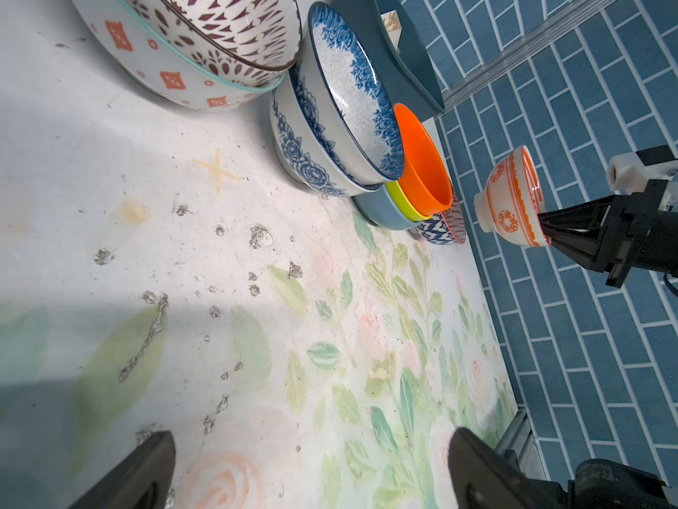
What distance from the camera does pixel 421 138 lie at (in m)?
0.346

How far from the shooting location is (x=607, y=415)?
23.41 inches

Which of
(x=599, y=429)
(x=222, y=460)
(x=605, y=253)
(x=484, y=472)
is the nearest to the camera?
(x=484, y=472)

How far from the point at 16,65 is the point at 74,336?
112 millimetres

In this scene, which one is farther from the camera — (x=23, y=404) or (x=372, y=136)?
(x=372, y=136)

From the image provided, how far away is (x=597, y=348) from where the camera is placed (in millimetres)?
613

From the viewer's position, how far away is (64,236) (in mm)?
108

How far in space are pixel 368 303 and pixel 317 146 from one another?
15.1 cm

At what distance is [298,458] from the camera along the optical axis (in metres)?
0.167

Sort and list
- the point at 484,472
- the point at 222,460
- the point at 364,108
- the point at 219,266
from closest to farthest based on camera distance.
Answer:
the point at 484,472
the point at 222,460
the point at 219,266
the point at 364,108

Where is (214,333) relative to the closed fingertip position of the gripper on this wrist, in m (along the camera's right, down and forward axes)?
(-0.059, -0.015, 0.056)

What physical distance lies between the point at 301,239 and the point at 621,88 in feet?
2.528

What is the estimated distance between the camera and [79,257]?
0.110 meters

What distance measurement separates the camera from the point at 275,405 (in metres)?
0.165

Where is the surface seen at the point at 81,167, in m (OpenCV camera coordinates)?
(-0.118, -0.037, 0.121)

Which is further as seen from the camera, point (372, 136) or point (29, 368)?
point (372, 136)

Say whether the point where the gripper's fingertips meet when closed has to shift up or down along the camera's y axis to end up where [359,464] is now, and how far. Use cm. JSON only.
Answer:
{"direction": "down", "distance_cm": 9.1}

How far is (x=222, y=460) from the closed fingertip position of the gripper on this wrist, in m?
0.075

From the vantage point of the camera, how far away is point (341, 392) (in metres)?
0.215

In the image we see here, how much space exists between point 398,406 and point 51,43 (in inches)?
13.04

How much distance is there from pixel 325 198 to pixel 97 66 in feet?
0.585

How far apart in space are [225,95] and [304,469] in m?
0.204

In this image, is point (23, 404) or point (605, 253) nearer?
point (23, 404)

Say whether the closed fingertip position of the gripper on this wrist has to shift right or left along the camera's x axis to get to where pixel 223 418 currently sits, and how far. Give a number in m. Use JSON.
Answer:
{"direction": "left", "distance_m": 0.050}

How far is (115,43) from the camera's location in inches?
4.64

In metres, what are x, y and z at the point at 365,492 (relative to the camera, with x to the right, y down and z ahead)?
(0.019, 0.165, 0.204)

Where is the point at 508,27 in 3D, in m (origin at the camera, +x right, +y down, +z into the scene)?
(0.358, -0.456, 0.689)
